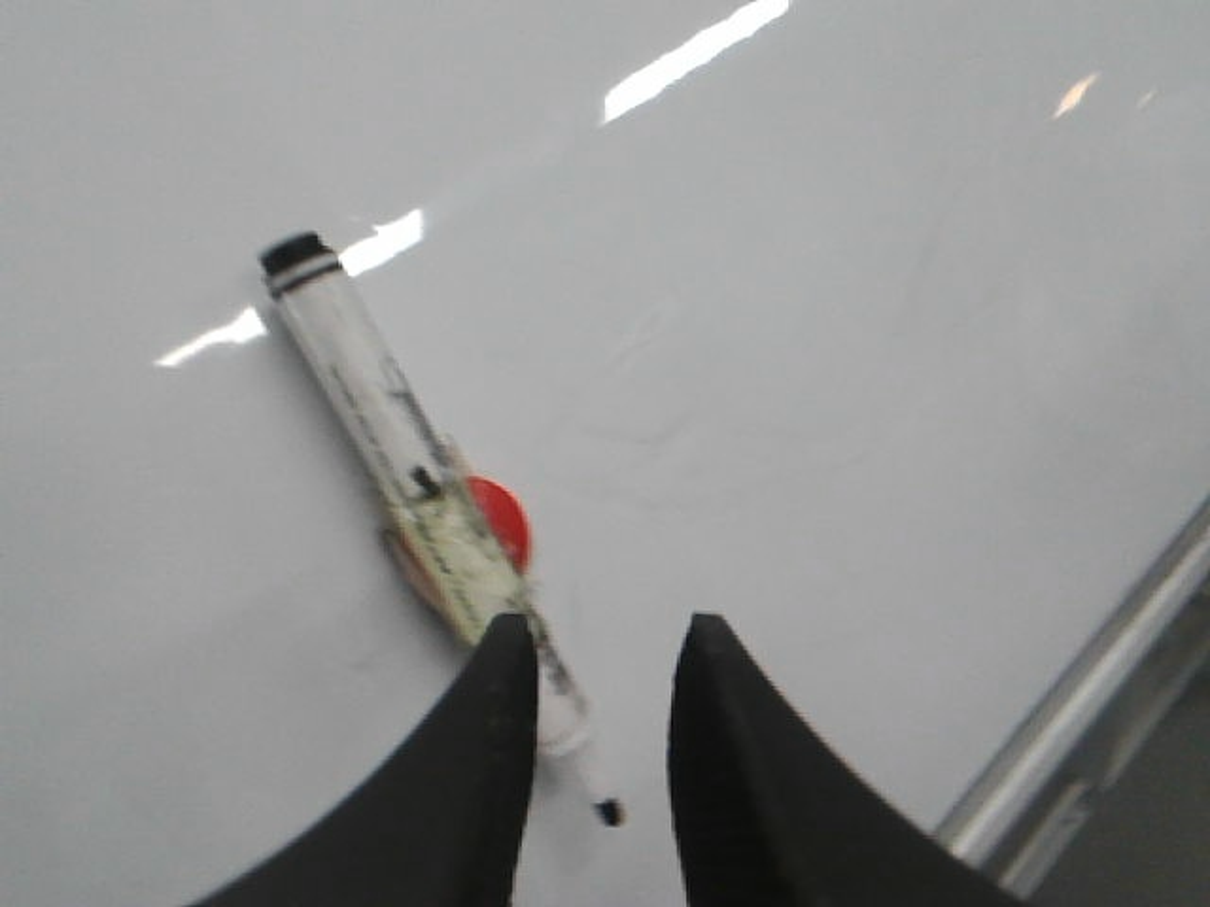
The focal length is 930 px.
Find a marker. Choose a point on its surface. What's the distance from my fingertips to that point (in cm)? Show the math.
Where the fingertips would meet: pixel (603, 680), depth ≈ 11.6 cm
Marker: pixel (443, 543), depth ≈ 18.6 cm
Forward = object depth − fingertip depth = 18.6 − 11.6 = 7.0 cm
Right of the fingertips ≈ -3.2 cm
Down from the fingertips ≈ -0.7 cm
Total distance = √(forward² + right² + down²) = √(7.0² + (-3.2)² + (-0.7)²) = 7.7 cm
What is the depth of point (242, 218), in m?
0.187
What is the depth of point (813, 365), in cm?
25.6
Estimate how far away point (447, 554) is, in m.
0.187
